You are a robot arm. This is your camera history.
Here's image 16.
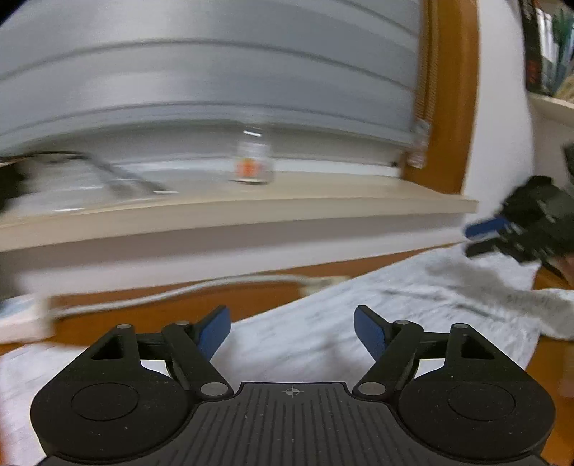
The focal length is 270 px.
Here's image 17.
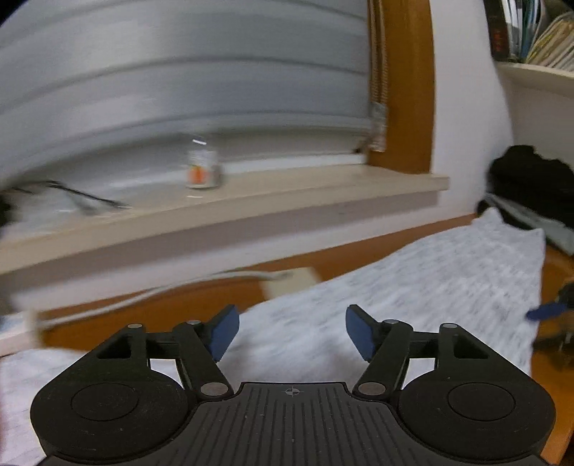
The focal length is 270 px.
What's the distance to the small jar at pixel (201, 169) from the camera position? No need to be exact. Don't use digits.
thirty-one centimetres
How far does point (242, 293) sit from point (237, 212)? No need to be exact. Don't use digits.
ten centimetres
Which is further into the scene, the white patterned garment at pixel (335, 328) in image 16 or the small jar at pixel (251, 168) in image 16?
the small jar
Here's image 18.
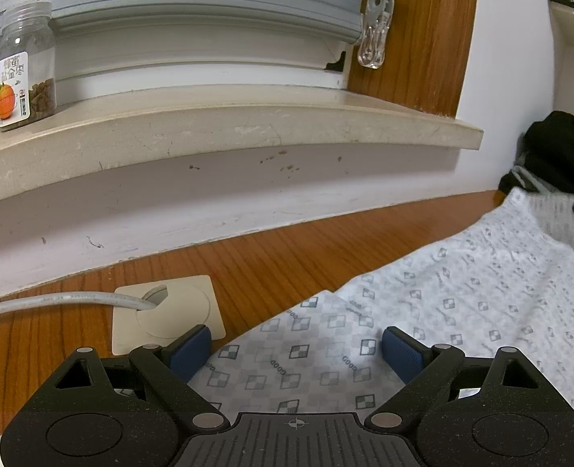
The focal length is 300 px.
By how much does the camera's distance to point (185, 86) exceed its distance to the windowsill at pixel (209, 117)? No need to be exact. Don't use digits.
nine centimetres
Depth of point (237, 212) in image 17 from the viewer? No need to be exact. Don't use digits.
twenty-nine centimetres
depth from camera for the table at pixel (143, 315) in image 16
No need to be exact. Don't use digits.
twenty-five centimetres
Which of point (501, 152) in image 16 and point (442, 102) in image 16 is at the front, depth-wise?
point (442, 102) in image 16
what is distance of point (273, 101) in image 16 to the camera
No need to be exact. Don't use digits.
thirty-two centimetres
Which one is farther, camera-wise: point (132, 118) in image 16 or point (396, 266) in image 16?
point (396, 266) in image 16
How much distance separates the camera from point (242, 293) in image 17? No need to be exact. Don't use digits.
thirty-one centimetres
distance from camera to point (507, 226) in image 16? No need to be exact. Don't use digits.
twenty-one centimetres
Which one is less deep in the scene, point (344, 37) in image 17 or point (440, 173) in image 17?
point (344, 37) in image 17
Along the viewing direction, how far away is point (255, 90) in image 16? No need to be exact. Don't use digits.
thirty-one centimetres
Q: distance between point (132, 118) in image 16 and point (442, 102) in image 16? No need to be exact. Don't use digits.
forty-eight centimetres
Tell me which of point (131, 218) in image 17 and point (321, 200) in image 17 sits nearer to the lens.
point (131, 218) in image 17
